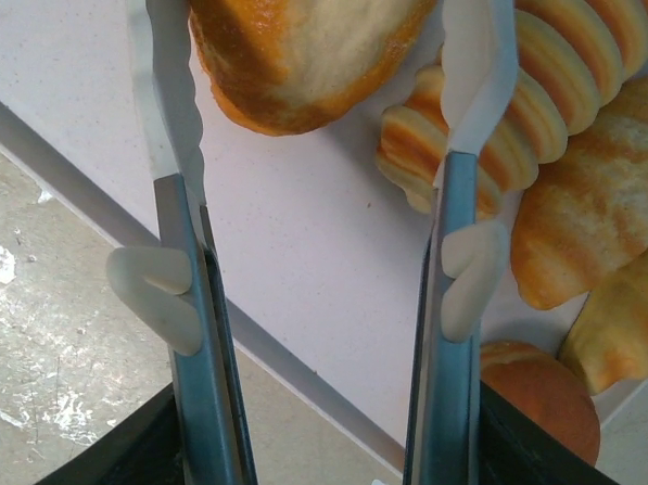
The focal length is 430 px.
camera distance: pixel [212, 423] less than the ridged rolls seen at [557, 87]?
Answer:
Yes.
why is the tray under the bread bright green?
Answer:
it's not green, it's whitish
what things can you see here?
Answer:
bread rolls and buns, a pale tray, gripper fingers, a speckled grey surface
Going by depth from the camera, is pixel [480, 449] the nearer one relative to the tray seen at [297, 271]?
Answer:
Yes.
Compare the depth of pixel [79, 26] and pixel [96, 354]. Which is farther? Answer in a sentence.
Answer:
Of pixel [79, 26] and pixel [96, 354], the camera is farther from pixel [96, 354].
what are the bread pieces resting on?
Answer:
the bread pieces are resting on a pale tray.
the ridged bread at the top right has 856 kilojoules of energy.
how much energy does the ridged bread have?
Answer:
the ridged bread has 856 kilojoules of energy.
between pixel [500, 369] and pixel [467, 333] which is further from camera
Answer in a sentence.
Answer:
Between pixel [500, 369] and pixel [467, 333], the more distant from the lens is pixel [500, 369].
